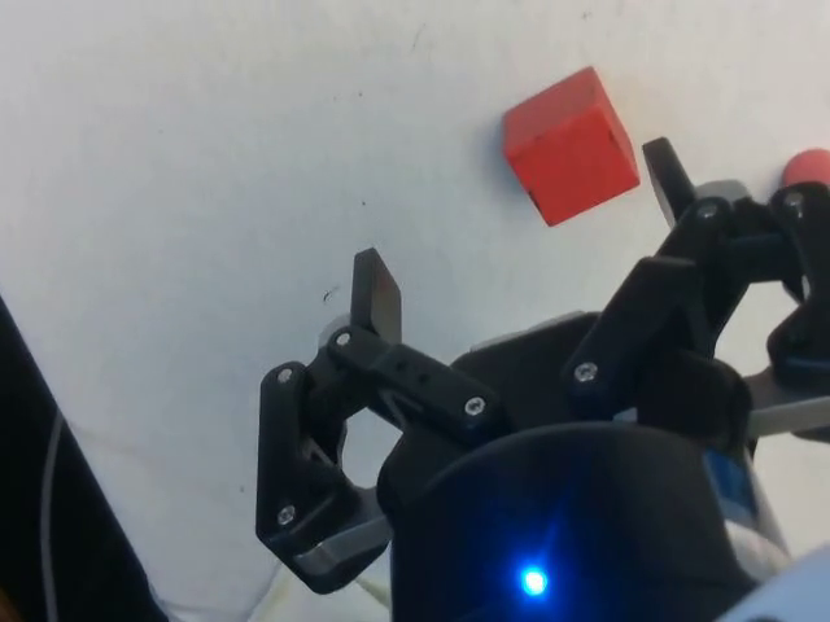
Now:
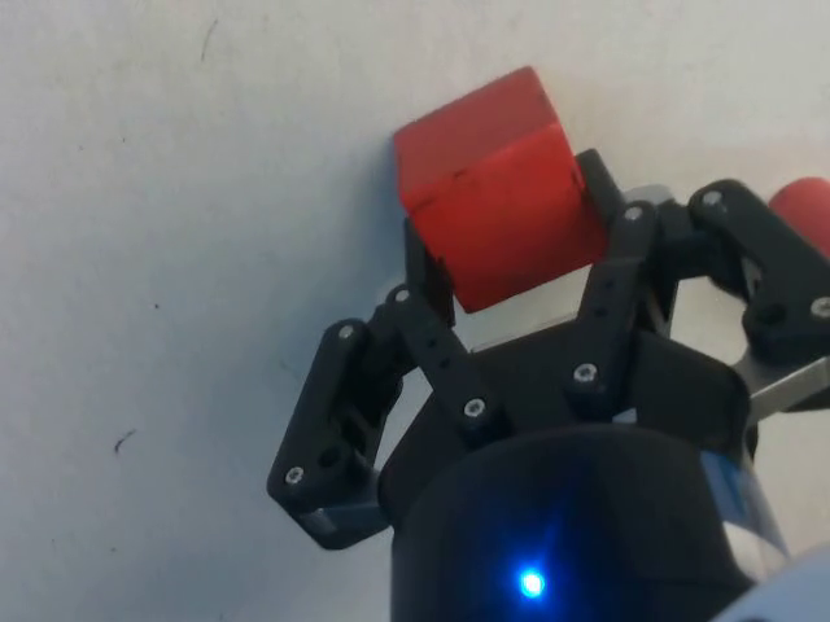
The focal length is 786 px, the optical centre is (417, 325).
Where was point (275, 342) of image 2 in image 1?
[434, 235]
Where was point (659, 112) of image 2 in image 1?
[706, 97]
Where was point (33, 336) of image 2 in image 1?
[287, 215]
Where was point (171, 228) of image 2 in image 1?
[380, 153]
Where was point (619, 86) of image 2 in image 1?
[679, 78]
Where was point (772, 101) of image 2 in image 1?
[788, 94]
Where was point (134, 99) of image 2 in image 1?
[369, 70]
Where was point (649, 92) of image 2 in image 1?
[699, 83]
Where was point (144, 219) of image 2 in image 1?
[364, 146]
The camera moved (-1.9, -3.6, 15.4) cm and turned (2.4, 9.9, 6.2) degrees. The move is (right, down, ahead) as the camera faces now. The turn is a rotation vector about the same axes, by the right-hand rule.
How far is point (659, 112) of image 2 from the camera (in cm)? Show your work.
Same point in image 1: (706, 97)
Lens distortion: small
Corrected for the turn = (706, 97) rotated by (-2.4, -9.9, -6.2) degrees = (535, 120)
Parallax in x = 535 - 659 = -124 px
Pixels from centre = 535 - 417 = 118 px
Depth = (focal length * move right - pixels from centre * move ahead) / parallax = (786 * (-1.9) - 118 * 15.4) / (-124) = (-1493.4 - 1817.2) / (-124) = -3310.6 / (-124) = 26.7 cm
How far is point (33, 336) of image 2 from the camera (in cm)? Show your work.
Same point in image 1: (287, 215)
Lens distortion: small
Corrected for the turn = (287, 215) rotated by (-2.4, -9.9, -6.2) degrees = (133, 267)
Parallax in x = 133 - 33 = 100 px
Pixels from centre = 133 - 417 = -284 px
Depth = (focal length * move right - pixels from centre * move ahead) / parallax = (786 * (-1.9) - (-284) * 15.4) / 100 = (-1493.4 - (-4373.6)) / 100 = 2880.2 / 100 = 28.8 cm
